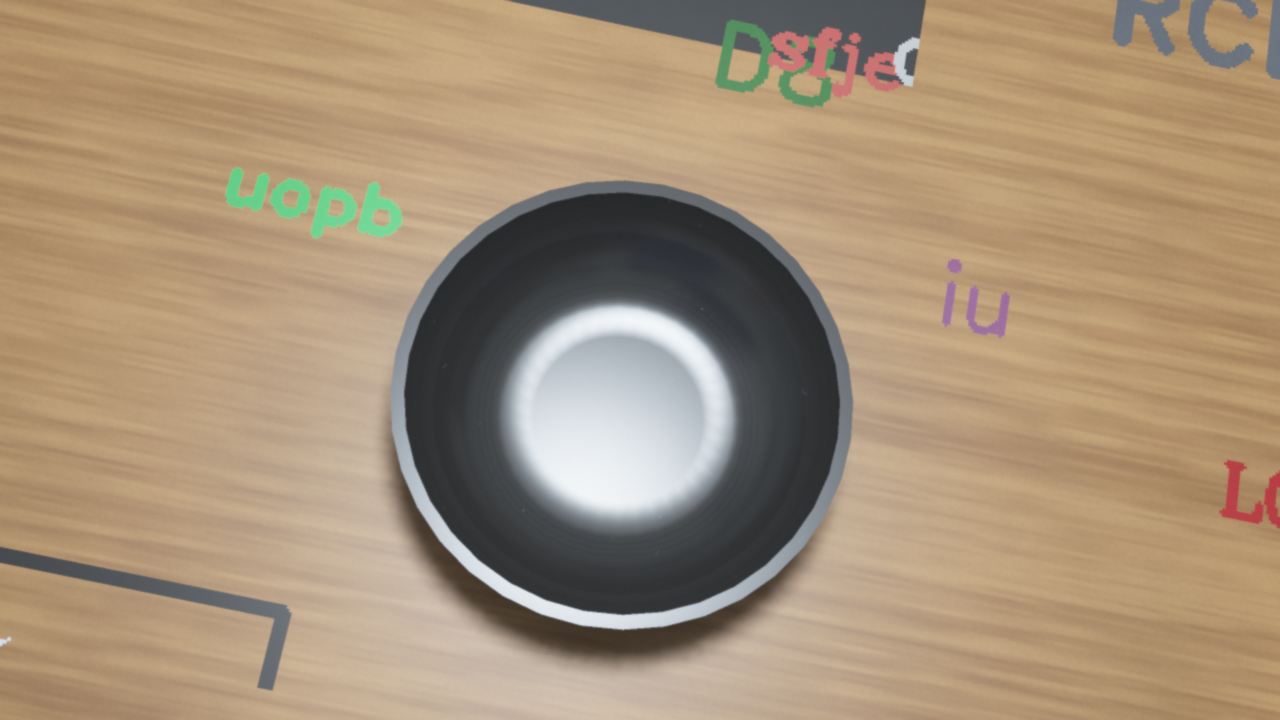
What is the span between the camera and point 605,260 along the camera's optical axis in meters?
0.423

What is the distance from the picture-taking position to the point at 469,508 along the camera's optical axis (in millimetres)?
401

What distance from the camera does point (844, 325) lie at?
433mm

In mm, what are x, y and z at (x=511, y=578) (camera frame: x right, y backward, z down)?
(-28, -389, 48)

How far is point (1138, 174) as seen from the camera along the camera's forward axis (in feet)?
1.478

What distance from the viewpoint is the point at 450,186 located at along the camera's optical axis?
0.435m

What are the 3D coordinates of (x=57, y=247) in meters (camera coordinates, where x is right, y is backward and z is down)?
(-0.138, -0.423, -0.027)

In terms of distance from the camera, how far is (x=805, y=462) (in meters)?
0.407

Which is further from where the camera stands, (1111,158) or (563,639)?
(1111,158)

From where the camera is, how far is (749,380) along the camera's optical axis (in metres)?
0.421

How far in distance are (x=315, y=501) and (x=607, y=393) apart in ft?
0.236

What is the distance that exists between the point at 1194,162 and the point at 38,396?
0.289 metres

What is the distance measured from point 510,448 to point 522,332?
0.028m

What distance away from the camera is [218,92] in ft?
1.434

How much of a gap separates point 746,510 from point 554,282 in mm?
70

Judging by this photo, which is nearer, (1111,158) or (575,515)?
(575,515)

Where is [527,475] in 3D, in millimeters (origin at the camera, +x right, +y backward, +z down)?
(-26, -413, 27)

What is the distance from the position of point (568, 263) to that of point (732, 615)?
0.091 meters

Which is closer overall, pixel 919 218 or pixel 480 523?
pixel 480 523

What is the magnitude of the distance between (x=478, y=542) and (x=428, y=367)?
0.042m

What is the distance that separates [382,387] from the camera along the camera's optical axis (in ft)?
1.377
